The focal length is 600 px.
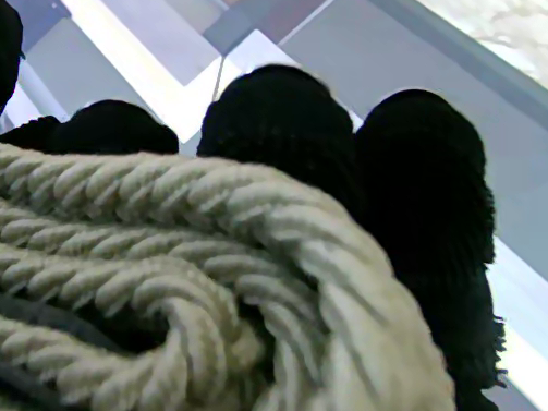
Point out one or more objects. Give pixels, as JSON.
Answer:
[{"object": "rolled beige belt", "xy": [146, 316]}]

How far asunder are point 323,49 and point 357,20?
32 millimetres

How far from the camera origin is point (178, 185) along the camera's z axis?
69 millimetres

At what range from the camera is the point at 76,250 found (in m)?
0.07

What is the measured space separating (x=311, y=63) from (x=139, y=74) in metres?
0.14

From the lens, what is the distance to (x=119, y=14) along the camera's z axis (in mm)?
484

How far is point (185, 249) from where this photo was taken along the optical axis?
69 mm

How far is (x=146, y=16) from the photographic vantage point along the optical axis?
47.7cm

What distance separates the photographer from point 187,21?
0.47 metres

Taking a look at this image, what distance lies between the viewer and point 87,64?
18.86 inches

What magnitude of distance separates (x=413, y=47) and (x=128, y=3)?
0.754 ft

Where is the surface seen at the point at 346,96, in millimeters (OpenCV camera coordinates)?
(47, -75, 425)

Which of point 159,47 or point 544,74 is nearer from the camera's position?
point 544,74

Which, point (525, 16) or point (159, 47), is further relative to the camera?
point (159, 47)

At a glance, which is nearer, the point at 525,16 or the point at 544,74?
the point at 525,16

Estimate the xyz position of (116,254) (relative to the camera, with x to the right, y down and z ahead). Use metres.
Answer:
(-0.019, 0.006, 0.070)

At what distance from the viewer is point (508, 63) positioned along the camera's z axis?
1.351 ft

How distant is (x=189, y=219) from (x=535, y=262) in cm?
34.7
